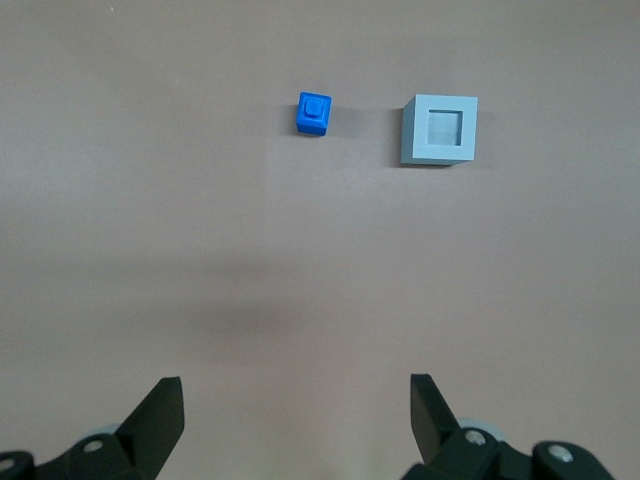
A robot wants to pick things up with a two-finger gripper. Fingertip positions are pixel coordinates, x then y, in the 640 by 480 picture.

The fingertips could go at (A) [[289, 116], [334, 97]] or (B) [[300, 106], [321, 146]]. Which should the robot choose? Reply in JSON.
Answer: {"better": "A", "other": "finger_hits_object"}

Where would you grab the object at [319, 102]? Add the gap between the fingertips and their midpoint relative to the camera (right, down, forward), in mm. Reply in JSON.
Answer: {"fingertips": [[291, 110], [335, 118]], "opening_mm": 67, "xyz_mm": [-16, -191, 584]}

